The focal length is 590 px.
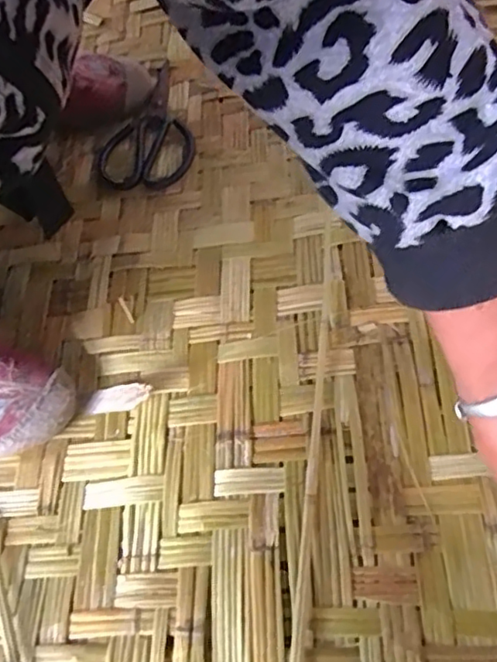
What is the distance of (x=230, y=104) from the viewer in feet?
2.016

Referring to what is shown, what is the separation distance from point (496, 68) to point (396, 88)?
4.6 centimetres

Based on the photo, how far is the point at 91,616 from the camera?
0.390 m

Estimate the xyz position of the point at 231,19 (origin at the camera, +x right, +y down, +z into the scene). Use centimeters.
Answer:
(-0.8, -13.6, 25.9)

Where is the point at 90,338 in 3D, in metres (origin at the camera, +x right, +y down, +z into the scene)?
(-0.135, 0.006, 0.506)

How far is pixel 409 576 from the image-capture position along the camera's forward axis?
0.367 meters

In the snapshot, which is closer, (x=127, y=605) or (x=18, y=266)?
(x=127, y=605)

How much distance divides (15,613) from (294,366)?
258mm

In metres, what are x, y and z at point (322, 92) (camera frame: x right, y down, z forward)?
(0.030, -0.096, 0.239)

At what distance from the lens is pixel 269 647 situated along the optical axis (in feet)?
1.187

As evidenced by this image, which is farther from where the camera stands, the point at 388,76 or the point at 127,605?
the point at 127,605

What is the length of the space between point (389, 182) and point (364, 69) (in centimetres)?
4.5

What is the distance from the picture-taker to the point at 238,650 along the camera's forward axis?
364 millimetres

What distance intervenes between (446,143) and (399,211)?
0.109ft

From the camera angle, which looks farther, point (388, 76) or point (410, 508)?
point (410, 508)

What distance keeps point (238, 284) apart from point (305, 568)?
0.237m

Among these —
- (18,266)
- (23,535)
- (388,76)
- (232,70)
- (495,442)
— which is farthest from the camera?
(18,266)

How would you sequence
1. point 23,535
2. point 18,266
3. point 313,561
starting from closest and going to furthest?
1. point 313,561
2. point 23,535
3. point 18,266

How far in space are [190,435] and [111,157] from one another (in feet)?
1.086

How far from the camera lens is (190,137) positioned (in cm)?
60.7

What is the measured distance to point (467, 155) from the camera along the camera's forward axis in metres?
0.248

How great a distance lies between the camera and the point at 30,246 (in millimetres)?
573

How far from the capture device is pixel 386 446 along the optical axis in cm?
41.0
